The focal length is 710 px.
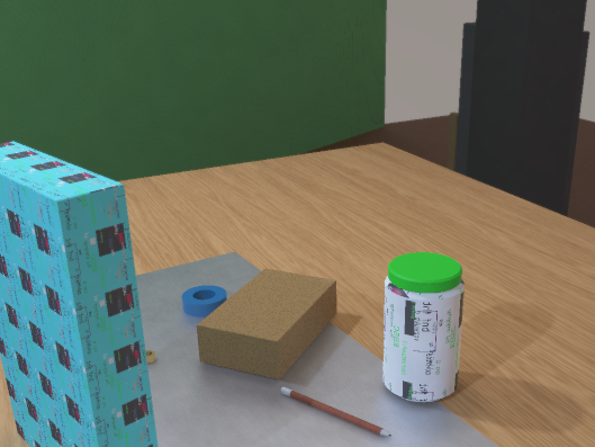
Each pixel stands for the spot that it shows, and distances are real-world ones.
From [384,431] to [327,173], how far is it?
3.113 feet

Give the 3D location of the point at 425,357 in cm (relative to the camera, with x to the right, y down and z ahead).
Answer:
(13.6, 14.1, 74.7)

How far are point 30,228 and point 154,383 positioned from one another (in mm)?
330

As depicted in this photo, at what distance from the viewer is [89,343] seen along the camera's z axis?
54.8 cm

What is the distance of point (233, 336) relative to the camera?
832 mm

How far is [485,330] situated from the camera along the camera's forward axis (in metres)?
0.920

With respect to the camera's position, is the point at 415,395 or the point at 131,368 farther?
the point at 415,395

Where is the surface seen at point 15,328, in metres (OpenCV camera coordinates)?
(-0.257, 0.095, 0.653)

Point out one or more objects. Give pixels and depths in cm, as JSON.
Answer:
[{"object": "jar", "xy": [423, 325], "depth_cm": 73.4}, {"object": "box", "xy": [268, 322], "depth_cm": 85.0}, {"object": "pen", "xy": [334, 411], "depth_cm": 75.2}]

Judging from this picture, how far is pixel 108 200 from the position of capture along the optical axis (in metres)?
0.530

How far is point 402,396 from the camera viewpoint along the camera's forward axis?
2.539 feet

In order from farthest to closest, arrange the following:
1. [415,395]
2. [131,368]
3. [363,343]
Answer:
[363,343] > [415,395] > [131,368]

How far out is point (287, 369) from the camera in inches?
33.16

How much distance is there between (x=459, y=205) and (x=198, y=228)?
50.2 cm

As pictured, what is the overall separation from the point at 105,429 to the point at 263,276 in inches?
16.71

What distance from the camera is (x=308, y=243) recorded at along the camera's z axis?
4.006 feet

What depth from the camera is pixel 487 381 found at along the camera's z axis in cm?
80.9
